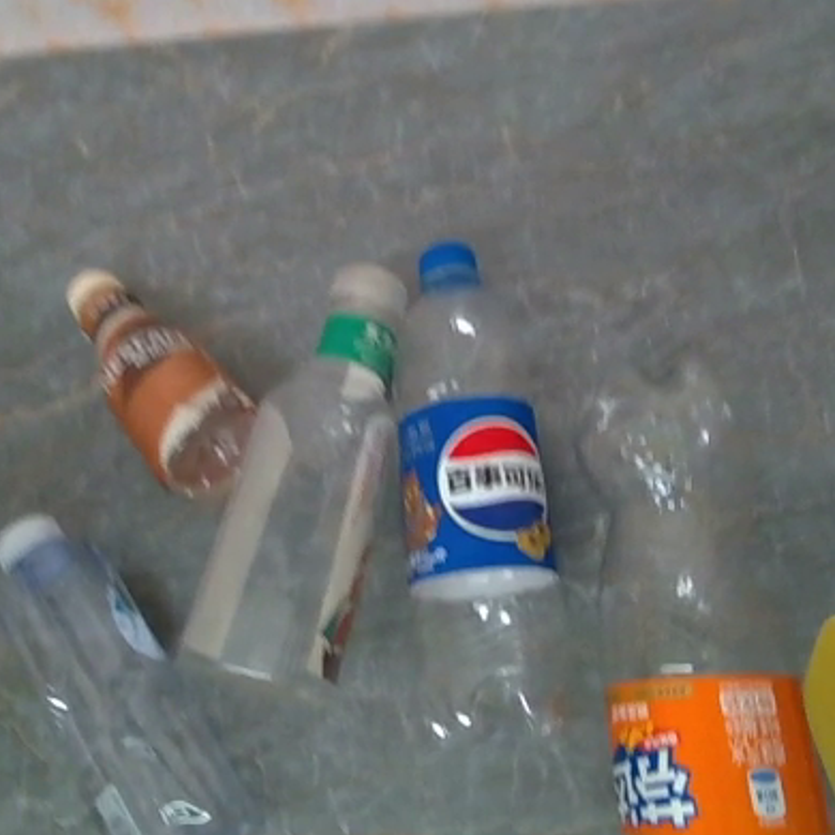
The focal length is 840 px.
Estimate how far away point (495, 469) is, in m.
0.351
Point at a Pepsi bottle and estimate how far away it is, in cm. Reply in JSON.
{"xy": [478, 532], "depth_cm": 33.9}
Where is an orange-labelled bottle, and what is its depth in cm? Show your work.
Location: (178, 407)
Opposite edges: (116, 415), (194, 342)
Span in the image = sqrt((194 - 116)^2 + (415 - 342)^2) = 107 px
Real span ≈ 5.3 cm
Distance = focal length * real span / span in the image = 840 * 5.3 / 107 = 41.6 cm
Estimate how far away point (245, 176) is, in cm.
53.9
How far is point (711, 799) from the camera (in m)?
0.265
